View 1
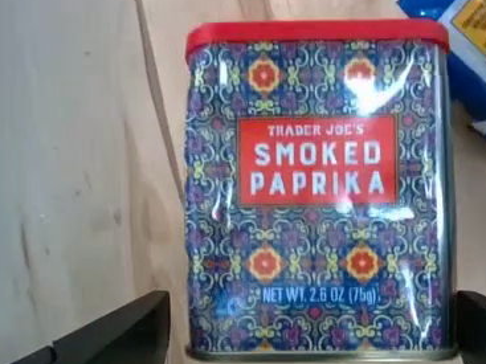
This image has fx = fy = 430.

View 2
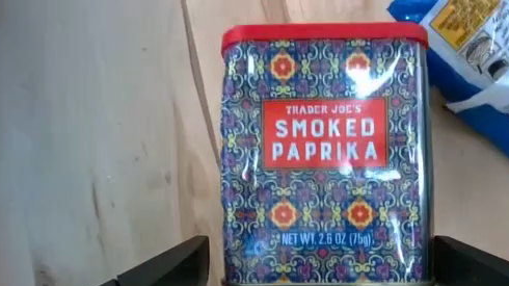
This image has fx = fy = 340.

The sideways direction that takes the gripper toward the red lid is right.
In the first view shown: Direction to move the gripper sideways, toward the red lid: right.
